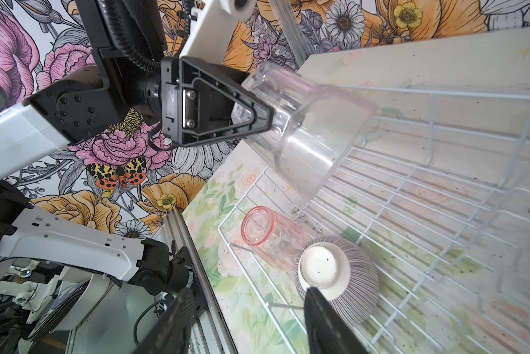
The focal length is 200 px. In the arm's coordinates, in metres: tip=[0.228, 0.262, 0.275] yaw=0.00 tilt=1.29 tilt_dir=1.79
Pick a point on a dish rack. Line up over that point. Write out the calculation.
Dish rack: at (434, 194)
Spot straight below the gripper: (373, 351)
Error right in the picture ≈ 0.146 m
Error up in the picture ≈ 0.162 m
Picture right, in the arm's axes = (cos(yaw), sin(yaw)) = (cos(0.00), sin(0.00)) = (1.000, 0.000)
Picture up, in the arm's axes = (-sin(yaw), cos(yaw)) = (0.000, 1.000)
Move = error right × picture right + error up × picture up = 0.146 × (1.000, 0.000) + 0.162 × (0.000, 1.000) = (0.146, 0.162) m
Goal = tip + move = (0.228, 0.262) + (0.146, 0.162) = (0.374, 0.424) m
Distance to move = √(0.146² + 0.162²) = 0.218 m
Already lined up (within 0.02 m)? 0.218 ≥ 0.02, so no
